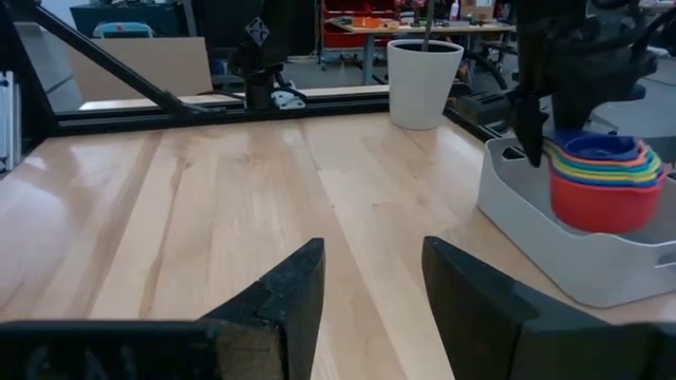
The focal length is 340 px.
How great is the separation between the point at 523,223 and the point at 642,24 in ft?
0.626

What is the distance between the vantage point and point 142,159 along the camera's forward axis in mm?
508

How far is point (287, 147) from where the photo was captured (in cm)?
55.8

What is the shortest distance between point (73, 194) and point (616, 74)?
0.590 m

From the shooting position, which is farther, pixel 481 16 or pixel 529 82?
pixel 481 16

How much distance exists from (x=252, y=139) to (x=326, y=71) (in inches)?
131.00

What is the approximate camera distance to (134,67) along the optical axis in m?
1.811

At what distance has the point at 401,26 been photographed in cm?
282.1

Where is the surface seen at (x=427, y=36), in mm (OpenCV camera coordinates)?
(148, -268, 581)

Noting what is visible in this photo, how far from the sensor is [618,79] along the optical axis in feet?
0.927

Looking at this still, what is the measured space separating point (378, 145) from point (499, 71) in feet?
10.380

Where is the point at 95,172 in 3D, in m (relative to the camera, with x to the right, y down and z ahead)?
(-0.340, -0.030, 0.472)

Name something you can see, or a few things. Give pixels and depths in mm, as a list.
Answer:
- white plant pot [425, 79]: 571 mm
- pale grey basket [539, 227]: 327 mm

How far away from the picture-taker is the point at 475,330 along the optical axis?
2.86 inches

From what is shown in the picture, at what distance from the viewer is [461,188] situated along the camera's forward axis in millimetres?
468

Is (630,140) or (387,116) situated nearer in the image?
(630,140)

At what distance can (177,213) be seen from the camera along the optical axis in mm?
400

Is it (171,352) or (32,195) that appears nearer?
(171,352)
